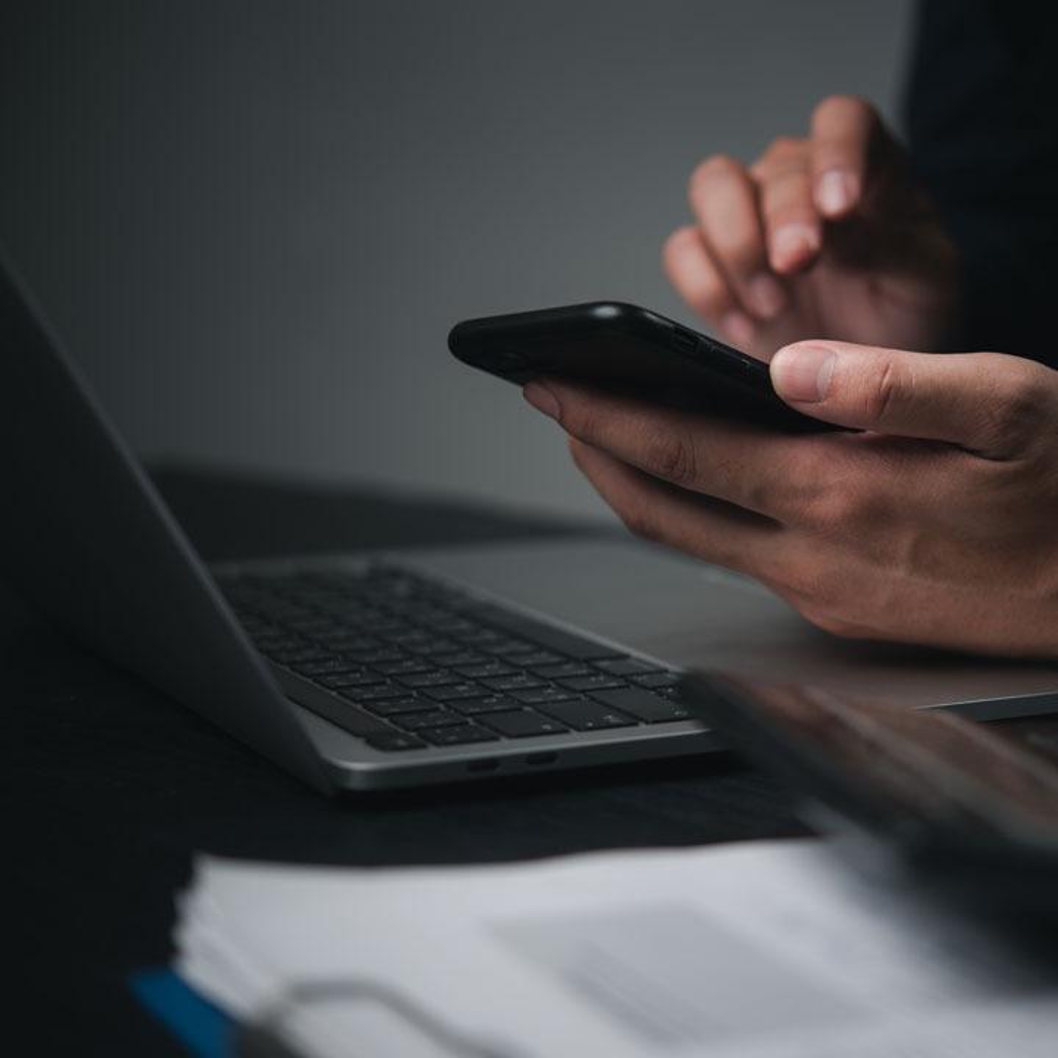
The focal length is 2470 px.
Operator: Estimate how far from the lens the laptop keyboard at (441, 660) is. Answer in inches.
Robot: 28.7 in.
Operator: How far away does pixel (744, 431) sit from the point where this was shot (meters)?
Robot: 0.710 m.
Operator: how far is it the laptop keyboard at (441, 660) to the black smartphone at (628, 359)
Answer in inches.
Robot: 4.8 in.
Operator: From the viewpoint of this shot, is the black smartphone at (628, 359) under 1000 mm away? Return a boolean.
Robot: True
